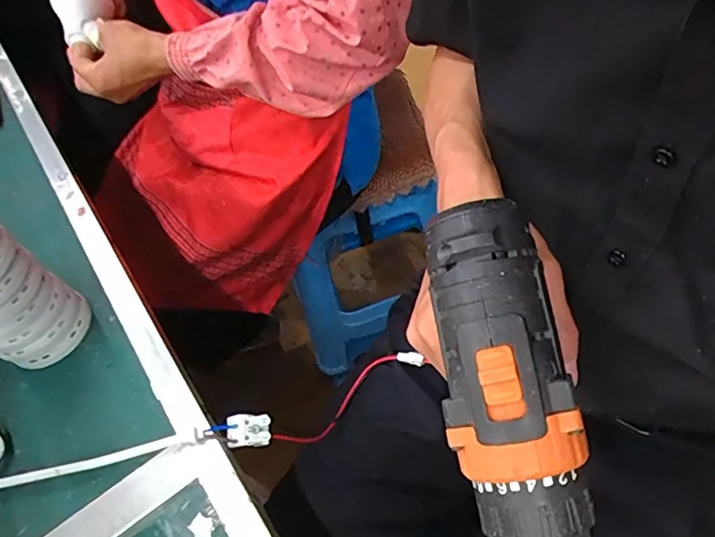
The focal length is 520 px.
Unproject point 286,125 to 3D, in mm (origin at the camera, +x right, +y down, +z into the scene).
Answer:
(-87, -176, 659)

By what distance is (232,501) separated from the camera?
32.2 centimetres

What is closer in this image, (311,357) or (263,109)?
(263,109)

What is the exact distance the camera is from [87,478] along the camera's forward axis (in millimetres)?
351

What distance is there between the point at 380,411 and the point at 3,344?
282mm

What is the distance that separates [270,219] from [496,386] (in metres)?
0.537

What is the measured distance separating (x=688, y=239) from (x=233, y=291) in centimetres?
64.6

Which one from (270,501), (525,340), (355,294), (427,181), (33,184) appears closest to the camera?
(525,340)

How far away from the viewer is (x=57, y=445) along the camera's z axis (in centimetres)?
37.2

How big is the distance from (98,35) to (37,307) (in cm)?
39.4

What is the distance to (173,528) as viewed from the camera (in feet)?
1.058

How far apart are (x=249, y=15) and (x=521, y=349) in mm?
487

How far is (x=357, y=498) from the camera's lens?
1.381 ft

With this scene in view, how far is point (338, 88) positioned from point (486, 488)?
465 mm

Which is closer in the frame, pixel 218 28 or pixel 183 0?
pixel 218 28

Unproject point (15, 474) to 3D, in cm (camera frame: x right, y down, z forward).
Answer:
(-21.9, 13.3, 34.8)

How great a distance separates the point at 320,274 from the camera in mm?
903

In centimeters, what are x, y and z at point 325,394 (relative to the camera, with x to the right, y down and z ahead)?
(-6.5, 26.2, 108.8)

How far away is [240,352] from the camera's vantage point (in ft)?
3.859

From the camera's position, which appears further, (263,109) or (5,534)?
(263,109)

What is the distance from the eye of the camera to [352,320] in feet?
3.246

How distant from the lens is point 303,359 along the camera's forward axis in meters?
1.166

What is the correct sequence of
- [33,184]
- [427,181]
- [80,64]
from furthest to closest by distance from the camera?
1. [427,181]
2. [80,64]
3. [33,184]
